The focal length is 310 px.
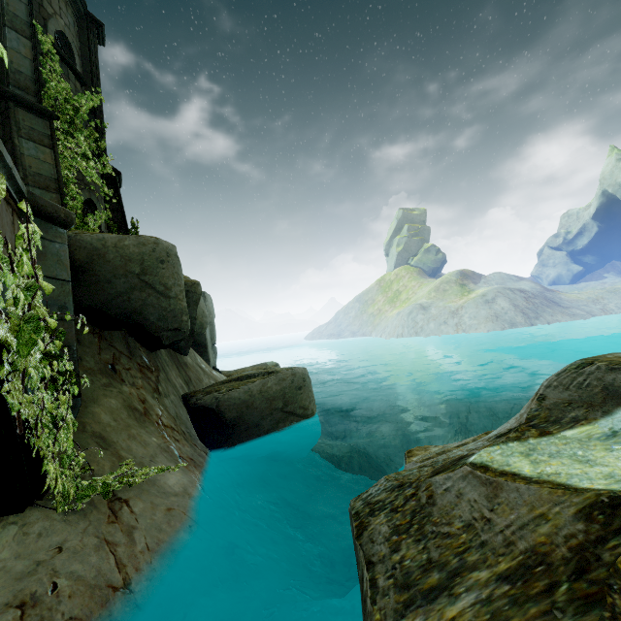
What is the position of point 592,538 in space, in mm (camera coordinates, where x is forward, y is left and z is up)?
(1284, -1166, -941)

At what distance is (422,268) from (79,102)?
57371mm

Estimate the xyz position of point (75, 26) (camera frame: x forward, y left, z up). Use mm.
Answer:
(10508, 7963, 9605)

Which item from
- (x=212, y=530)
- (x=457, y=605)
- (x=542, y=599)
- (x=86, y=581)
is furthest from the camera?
(x=212, y=530)

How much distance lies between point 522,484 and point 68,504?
509 centimetres

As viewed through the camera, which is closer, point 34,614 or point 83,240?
point 34,614

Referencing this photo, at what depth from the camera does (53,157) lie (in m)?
7.83

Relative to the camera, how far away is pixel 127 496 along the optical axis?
14.7 feet

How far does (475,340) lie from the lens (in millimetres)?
30547

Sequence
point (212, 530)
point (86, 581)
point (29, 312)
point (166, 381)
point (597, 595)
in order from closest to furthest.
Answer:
point (597, 595) → point (29, 312) → point (86, 581) → point (212, 530) → point (166, 381)

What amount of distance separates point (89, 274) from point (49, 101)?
232 inches

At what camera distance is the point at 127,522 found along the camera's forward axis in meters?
4.13

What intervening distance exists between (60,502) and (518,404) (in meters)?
25.5

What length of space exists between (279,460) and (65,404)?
23.3 feet

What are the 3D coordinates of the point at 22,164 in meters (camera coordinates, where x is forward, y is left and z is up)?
(7.17, 6.65, 3.37)

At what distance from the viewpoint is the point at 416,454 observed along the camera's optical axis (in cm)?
557

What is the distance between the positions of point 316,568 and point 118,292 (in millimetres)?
6608

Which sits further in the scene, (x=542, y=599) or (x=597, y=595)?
(x=542, y=599)

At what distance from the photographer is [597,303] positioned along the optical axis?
112 ft

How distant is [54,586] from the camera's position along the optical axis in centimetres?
316

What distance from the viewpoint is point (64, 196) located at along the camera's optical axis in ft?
25.6

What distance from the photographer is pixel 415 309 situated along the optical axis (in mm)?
38906

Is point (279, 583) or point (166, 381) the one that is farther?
point (166, 381)
